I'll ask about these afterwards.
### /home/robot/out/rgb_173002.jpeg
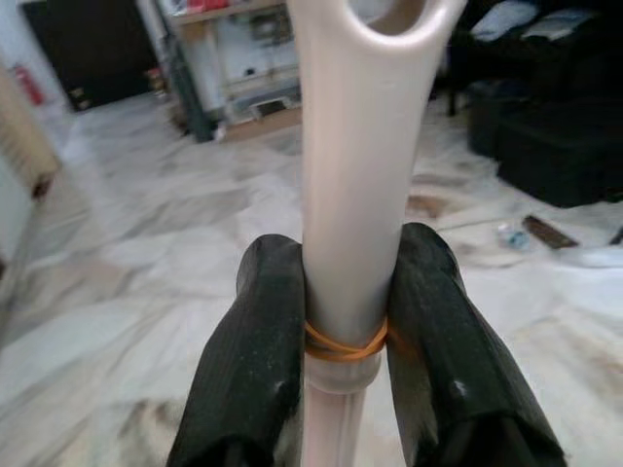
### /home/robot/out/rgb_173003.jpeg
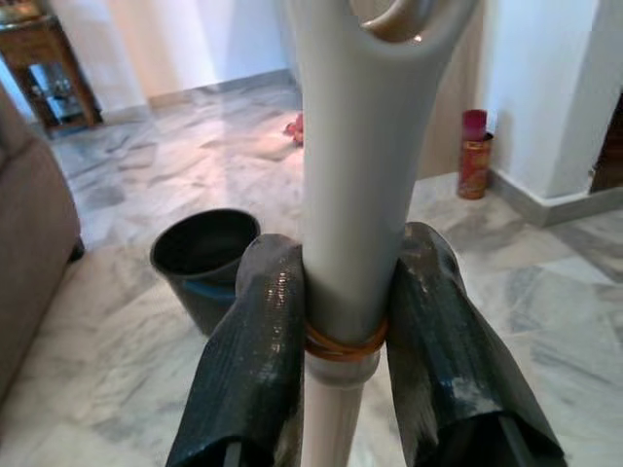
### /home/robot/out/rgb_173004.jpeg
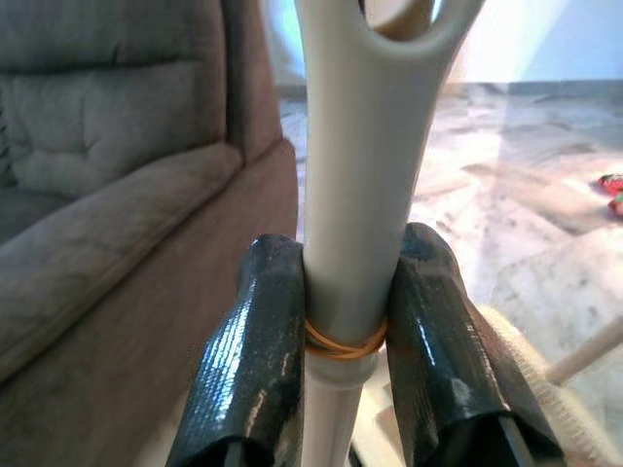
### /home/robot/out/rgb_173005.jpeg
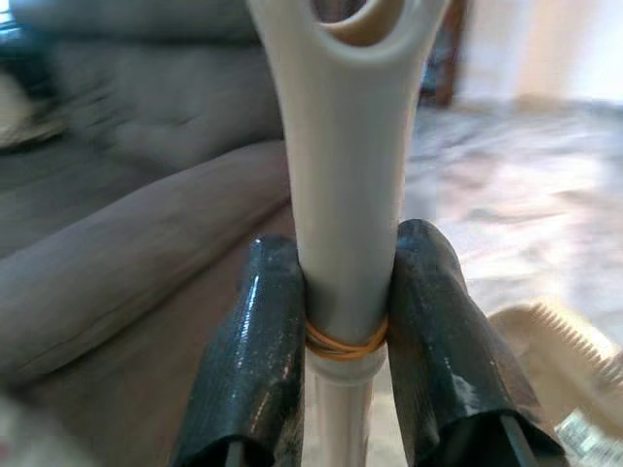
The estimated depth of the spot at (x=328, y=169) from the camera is 6.5 cm.
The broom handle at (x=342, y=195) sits 6.8 cm from the camera.
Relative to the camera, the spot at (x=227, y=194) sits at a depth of 76.3 cm.
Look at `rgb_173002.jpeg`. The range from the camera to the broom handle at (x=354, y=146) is 6.5 cm.
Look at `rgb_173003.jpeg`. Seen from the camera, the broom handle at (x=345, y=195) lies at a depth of 6.8 cm.
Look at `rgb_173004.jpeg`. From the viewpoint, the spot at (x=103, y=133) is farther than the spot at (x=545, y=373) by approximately 40.2 cm.
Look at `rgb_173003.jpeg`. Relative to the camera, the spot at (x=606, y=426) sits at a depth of 81.8 cm.
